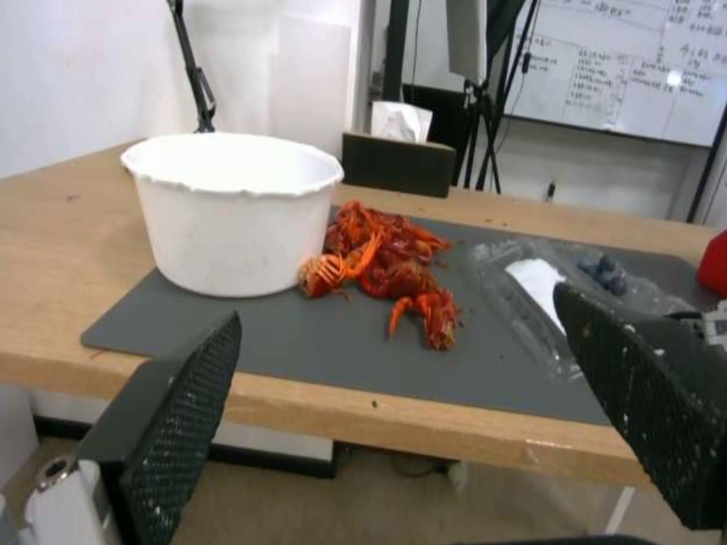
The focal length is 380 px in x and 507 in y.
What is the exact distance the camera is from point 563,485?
4.196 feet

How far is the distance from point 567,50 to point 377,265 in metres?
2.61

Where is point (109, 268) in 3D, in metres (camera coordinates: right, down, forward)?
(-0.272, -0.003, 0.395)

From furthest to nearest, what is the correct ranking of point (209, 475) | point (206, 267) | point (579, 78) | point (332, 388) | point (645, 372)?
point (579, 78), point (209, 475), point (206, 267), point (332, 388), point (645, 372)

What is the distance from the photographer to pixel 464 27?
53.03 inches

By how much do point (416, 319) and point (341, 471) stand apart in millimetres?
962

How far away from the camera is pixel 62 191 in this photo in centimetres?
54.8

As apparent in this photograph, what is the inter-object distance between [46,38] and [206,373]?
3.439ft

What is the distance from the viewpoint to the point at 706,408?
66mm

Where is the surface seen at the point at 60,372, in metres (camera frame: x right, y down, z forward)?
(-0.236, 0.058, 0.284)

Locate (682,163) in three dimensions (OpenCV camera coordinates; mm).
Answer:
(2520, -650, 2957)

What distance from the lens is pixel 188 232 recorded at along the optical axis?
1.115 ft

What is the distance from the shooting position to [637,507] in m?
1.23

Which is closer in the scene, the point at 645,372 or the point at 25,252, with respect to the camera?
the point at 645,372

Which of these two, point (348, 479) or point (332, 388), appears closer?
point (332, 388)

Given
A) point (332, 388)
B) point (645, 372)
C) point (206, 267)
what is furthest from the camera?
point (206, 267)

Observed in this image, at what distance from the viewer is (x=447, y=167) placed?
2.517 feet

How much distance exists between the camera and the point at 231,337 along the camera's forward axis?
110 mm

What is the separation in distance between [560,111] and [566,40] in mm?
332

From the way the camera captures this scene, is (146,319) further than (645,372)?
Yes

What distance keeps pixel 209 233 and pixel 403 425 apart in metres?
0.21

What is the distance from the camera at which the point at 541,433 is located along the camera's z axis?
0.918 ft

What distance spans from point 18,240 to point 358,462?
104.8 centimetres
